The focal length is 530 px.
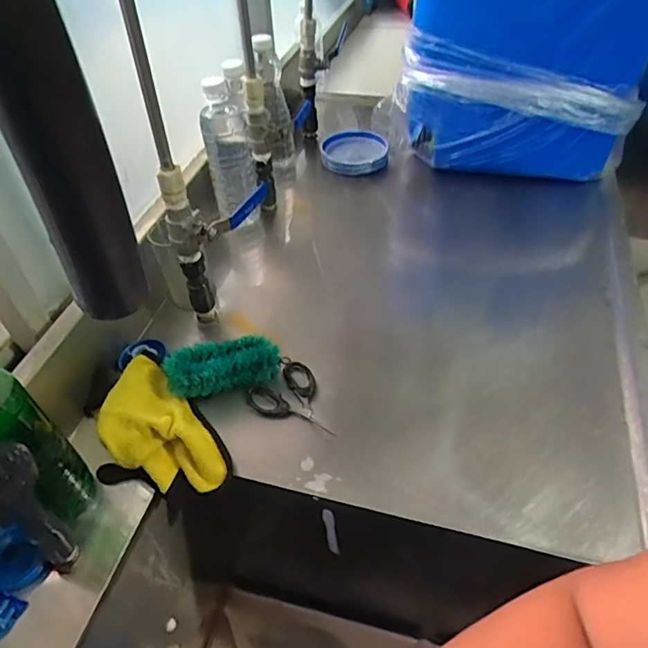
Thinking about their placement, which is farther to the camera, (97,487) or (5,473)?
(97,487)

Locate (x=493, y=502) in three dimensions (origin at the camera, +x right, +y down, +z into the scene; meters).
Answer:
(0.162, 0.170, 0.503)

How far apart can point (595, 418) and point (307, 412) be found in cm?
30.6

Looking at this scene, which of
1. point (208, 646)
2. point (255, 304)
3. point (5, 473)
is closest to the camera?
point (5, 473)

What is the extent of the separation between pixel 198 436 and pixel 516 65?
646mm

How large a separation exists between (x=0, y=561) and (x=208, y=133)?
1.749 ft

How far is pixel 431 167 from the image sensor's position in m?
0.899

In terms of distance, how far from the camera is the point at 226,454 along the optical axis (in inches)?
21.01

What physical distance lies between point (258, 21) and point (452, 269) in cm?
59.7

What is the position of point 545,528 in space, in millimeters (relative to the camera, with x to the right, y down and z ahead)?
(201, 186, 482)

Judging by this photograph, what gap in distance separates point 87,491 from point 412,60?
734mm

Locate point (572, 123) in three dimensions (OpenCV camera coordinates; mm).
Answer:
(359, -289, 764)

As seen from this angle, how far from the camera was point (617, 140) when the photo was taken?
2.690ft

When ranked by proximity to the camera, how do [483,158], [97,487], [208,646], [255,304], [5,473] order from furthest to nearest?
[255,304]
[483,158]
[208,646]
[97,487]
[5,473]

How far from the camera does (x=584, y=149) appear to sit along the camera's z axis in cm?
81.1

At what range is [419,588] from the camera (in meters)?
0.737

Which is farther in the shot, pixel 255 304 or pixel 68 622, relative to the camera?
pixel 255 304

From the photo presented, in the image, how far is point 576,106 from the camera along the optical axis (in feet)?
2.488

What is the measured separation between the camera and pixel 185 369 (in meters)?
0.571

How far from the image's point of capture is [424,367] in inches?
24.90

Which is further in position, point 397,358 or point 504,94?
point 504,94

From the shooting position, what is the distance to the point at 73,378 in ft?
1.966

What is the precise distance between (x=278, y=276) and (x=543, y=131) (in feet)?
1.537
